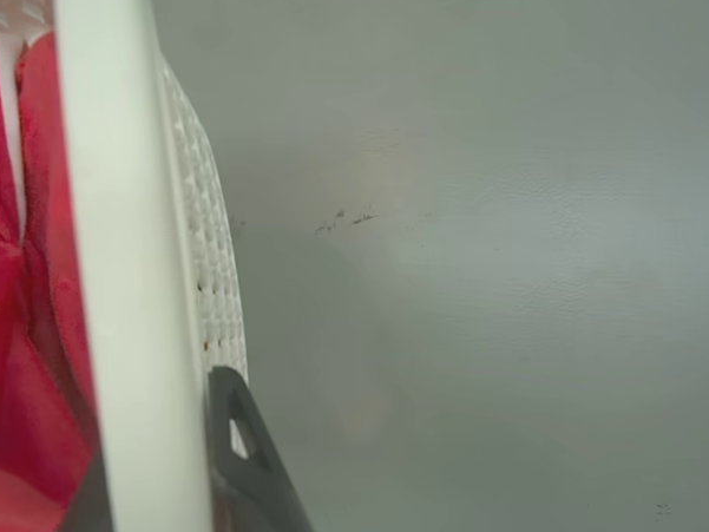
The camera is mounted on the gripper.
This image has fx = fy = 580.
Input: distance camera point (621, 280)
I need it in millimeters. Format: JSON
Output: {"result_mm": 353}
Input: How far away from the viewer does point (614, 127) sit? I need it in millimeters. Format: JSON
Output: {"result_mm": 357}
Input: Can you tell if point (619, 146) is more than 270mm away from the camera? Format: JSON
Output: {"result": true}
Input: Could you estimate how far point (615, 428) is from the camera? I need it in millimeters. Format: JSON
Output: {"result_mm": 351}
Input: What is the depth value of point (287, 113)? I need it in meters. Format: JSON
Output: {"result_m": 0.360}
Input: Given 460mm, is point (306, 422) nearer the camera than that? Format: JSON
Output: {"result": true}
